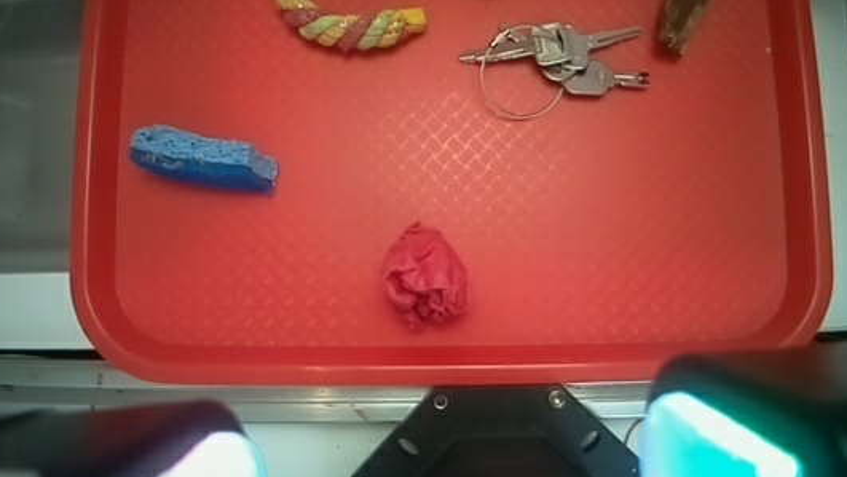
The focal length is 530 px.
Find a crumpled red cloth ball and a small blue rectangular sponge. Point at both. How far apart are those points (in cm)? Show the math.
Crumpled red cloth ball: at (426, 275), depth ≈ 24.0 cm
Small blue rectangular sponge: at (203, 158), depth ≈ 25.4 cm
Gap across the image ≈ 12.4 cm
Depth gap = 25.4 − 24.0 = 1.4 cm
Distance = √(gap across the image² + depth gap²) = √(12.4² + 1.4²) = 12.5 cm
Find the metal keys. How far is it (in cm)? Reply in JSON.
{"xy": [557, 55], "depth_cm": 28.4}
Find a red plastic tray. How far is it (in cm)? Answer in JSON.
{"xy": [455, 364], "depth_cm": 26.9}
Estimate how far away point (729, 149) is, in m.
0.289
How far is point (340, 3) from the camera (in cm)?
28.7
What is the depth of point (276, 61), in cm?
28.5
